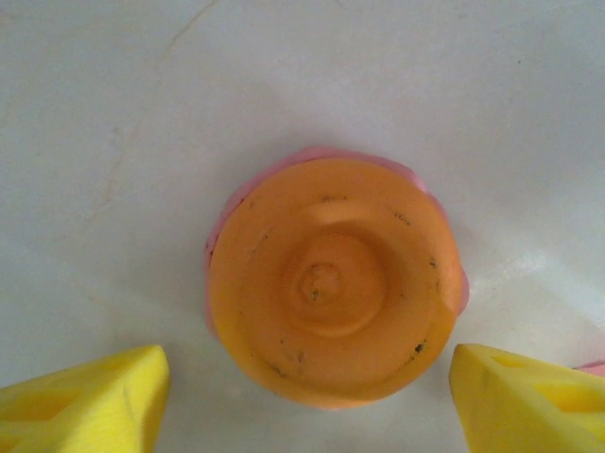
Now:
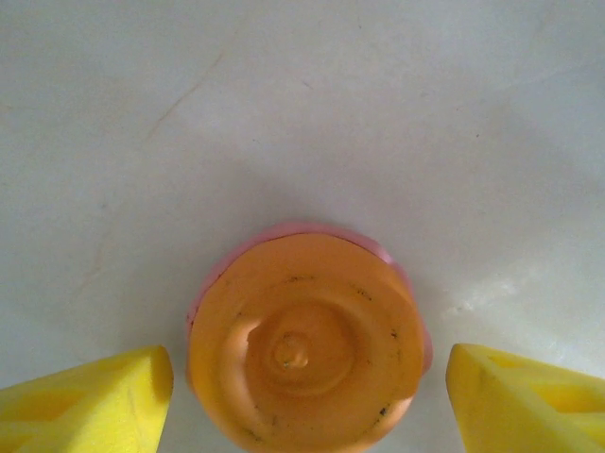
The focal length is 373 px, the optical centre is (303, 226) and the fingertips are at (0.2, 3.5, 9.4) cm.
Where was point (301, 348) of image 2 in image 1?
[330, 280]
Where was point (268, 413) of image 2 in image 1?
[295, 349]
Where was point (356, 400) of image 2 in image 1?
[389, 337]
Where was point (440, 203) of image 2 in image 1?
[477, 135]
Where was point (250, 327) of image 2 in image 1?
[277, 251]
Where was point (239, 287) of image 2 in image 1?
[265, 208]
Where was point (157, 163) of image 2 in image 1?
[174, 84]
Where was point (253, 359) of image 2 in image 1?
[280, 288]
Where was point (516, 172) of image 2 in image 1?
[559, 104]
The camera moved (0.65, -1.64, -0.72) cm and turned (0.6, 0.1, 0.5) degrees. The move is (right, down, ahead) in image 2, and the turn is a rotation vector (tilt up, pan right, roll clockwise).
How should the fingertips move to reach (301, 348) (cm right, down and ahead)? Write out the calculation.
Match in image 1: (330, 280)
Lens distortion: small
With the camera's turn undone = (330, 280) rotated by (-0.6, -0.1, -0.5) degrees = (330, 284)
Parallax in y = 284 - 348 = -64 px
Pixels from centre = 284 - 226 = 58 px
Depth = (focal length * move down - pixels from centre * move ahead) / parallax = (373 * (-1.64) - 58 * (-0.72)) / (-64) = (-611.72 - (-41.76)) / (-64) = -569.96 / (-64) = 8.9 cm
Right of the camera = (x - centre x) * depth / focal length = (301 - 303) * 8.9 / 373 = 0.0 cm
Down from the camera = (y - centre y) * depth / focal length = (348 - 226) * 8.9 / 373 = 2.9 cm
Offset = (right, down, depth) - fingertips = (0.0, 2.9, 8.9) - (0.2, 3.5, 9.4) = (-0.2, -0.6, -0.5) cm
Would the fingertips close on that exact spot? yes
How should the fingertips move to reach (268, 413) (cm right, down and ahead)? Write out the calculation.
Match in image 1: (295, 349)
Lens distortion: small
With the camera's turn undone = (295, 349) rotated by (-0.6, -0.1, -0.5) degrees = (295, 353)
Parallax in y = 353 - 413 = -60 px
Pixels from centre = 353 - 226 = 127 px
Depth = (focal length * move down - pixels from centre * move ahead) / parallax = (373 * (-1.64) - 127 * (-0.72)) / (-60) = (-611.72 - (-91.44)) / (-60) = -520.28 / (-60) = 8.7 cm
Right of the camera = (x - centre x) * depth / focal length = (268 - 303) * 8.7 / 373 = -0.8 cm
Down from the camera = (y - centre y) * depth / focal length = (413 - 226) * 8.7 / 373 = 4.4 cm
Offset = (right, down, depth) - fingertips = (-0.8, 4.4, 8.7) - (0.2, 3.5, 9.4) = (-1.0, 0.9, -0.7) cm
Would the fingertips close on that exact spot? yes
